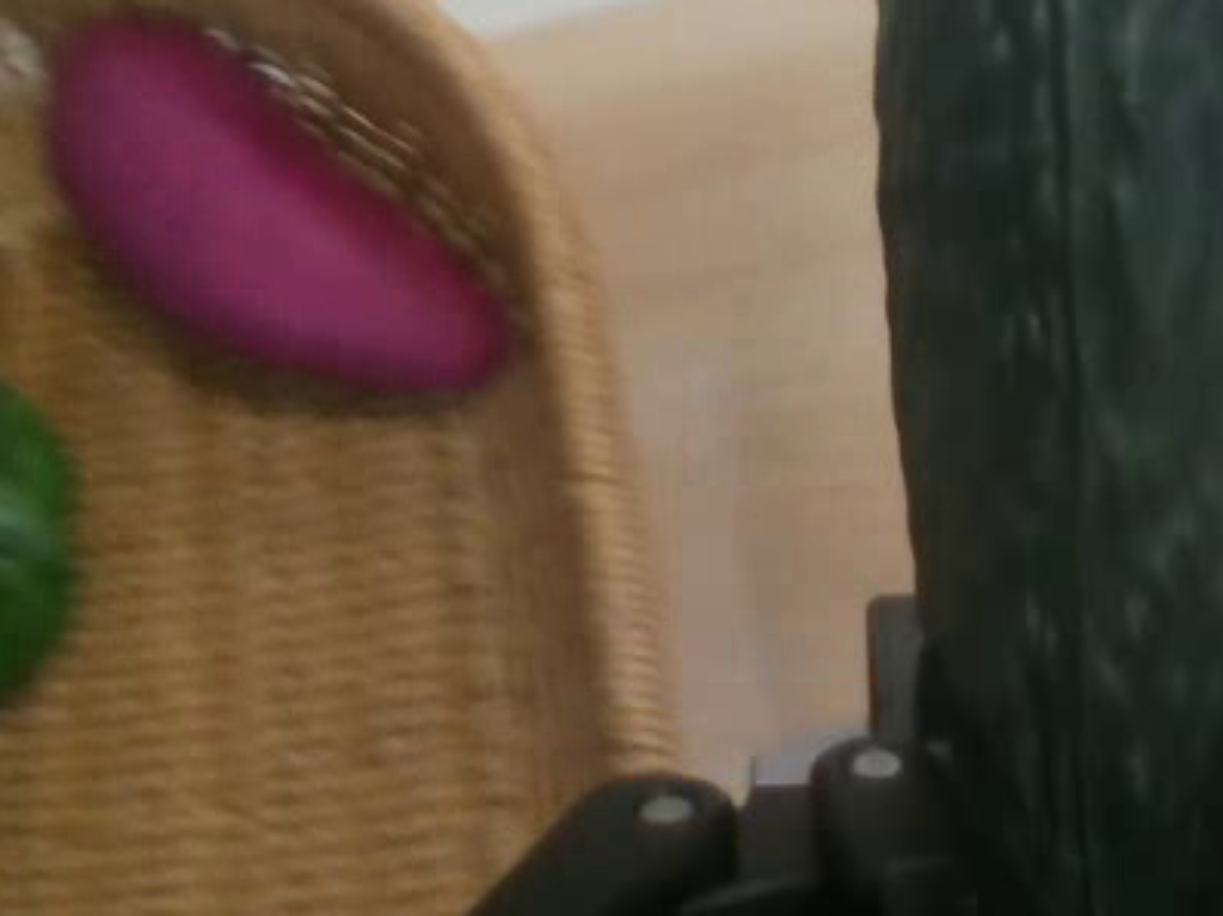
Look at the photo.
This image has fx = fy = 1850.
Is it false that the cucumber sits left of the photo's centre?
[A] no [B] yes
B

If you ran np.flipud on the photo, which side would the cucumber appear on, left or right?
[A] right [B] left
A

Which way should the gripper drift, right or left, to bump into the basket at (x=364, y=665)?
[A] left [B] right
A

